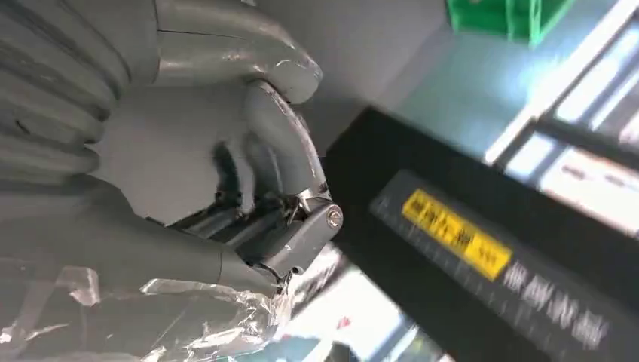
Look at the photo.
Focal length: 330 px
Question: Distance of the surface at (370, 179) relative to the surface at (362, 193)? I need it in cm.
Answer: 1.9

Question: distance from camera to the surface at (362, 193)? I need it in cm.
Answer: 34.3

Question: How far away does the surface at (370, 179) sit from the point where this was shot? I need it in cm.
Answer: 34.9

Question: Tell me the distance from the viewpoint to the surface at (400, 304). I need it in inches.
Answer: 10.5

